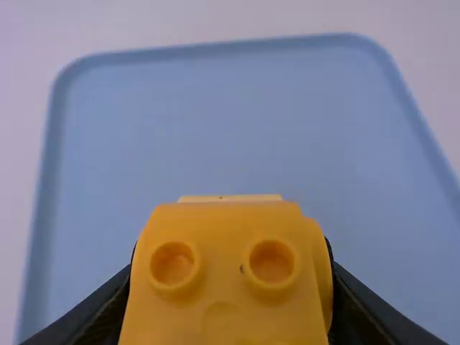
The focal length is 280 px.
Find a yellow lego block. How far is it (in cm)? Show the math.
Position in the image: (223, 234)
Edge pixels: (131, 270), (330, 270)
Span in the image = 330 − 131 = 199 px
Actual span ≈ 5.6 cm
Distance = focal length × actual span / span in the image = 280 × 5.6 / 199 = 7.9 cm
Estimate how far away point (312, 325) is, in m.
0.067
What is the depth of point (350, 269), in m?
0.170
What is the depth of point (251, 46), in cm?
24.6
